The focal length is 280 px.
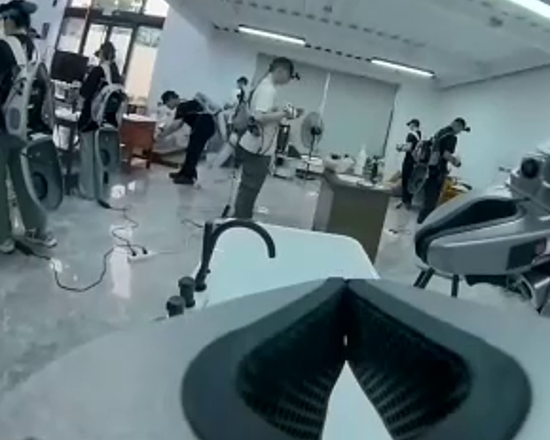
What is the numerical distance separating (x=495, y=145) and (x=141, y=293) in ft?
15.828

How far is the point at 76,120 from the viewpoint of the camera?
257.1 centimetres

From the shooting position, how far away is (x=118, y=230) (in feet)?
7.953

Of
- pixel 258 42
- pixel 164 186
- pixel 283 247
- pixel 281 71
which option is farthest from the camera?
pixel 258 42

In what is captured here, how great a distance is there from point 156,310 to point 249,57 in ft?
13.788

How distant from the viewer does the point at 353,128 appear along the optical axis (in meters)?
4.303

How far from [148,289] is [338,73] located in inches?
158.61

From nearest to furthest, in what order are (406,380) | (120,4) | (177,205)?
(406,380) < (177,205) < (120,4)

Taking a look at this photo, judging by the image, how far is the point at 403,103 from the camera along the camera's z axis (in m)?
4.125

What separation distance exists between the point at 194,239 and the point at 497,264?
254.8cm

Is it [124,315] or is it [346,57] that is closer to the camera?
[124,315]

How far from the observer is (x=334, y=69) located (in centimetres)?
414.2

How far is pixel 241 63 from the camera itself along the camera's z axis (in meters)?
4.436

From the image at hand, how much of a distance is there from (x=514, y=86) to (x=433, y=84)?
4.908ft

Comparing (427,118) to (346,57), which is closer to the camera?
(346,57)

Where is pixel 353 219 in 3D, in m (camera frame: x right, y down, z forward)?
(0.635, 0.006, 2.309)

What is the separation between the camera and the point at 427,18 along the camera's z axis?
2.698 metres

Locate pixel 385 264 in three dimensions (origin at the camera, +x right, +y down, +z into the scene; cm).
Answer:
(103.2, 45.8, 264.9)

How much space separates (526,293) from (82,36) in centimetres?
822.7

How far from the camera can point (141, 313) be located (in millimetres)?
1622

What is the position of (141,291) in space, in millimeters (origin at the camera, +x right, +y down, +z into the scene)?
(-824, 456, 1806)

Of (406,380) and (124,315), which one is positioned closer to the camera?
(406,380)

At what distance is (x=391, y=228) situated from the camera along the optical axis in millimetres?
3581
